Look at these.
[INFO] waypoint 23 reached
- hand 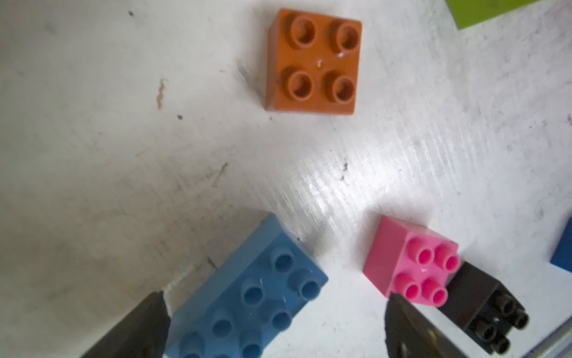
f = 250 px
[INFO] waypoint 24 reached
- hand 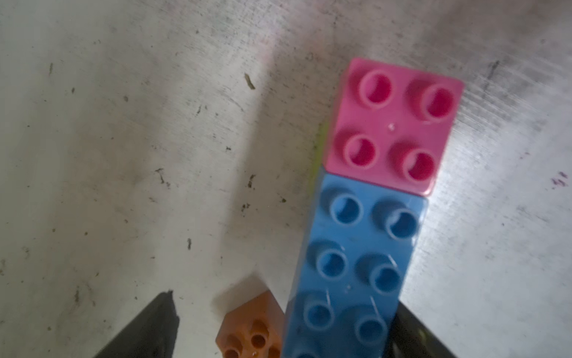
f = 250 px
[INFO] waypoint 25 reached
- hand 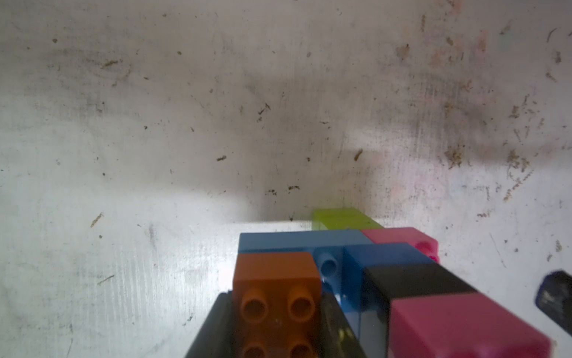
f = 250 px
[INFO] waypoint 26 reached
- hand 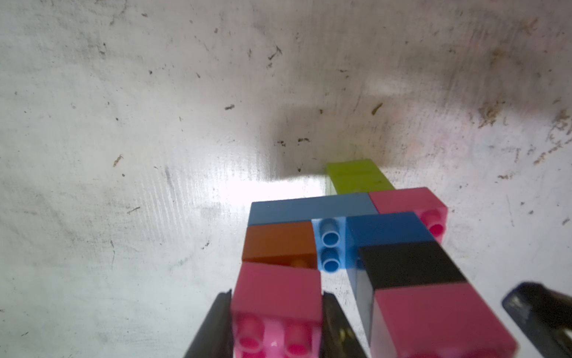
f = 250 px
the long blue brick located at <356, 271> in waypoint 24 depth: 8 cm
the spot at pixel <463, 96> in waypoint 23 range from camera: 13 cm
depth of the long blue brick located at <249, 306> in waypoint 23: 10 cm
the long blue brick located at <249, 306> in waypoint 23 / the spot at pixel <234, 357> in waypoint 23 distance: 2 cm
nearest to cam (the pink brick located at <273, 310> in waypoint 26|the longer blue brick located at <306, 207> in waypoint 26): the pink brick
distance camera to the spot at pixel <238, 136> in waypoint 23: 10 cm
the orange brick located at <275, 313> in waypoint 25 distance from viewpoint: 9 cm
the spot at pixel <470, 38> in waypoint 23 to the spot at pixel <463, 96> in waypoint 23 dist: 3 cm
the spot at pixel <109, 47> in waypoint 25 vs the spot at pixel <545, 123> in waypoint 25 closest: the spot at pixel <109, 47> in waypoint 25
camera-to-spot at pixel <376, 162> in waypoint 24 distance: 7 cm
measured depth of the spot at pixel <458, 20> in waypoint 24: 12 cm
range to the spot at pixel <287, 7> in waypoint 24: 12 cm
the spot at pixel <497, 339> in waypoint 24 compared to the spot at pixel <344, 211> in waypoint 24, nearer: the spot at pixel <344, 211> in waypoint 24
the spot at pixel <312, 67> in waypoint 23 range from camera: 9 cm
